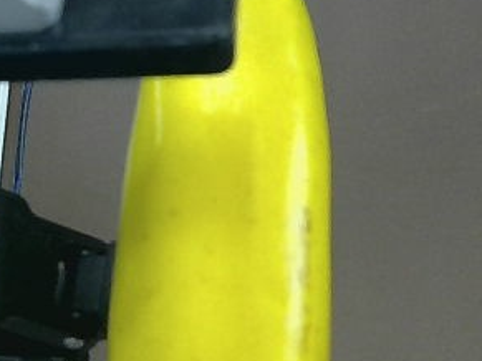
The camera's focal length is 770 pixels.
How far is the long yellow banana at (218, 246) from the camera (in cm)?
13.5
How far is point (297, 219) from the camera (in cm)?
12.8
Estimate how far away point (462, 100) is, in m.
0.403
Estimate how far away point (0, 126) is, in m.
0.633
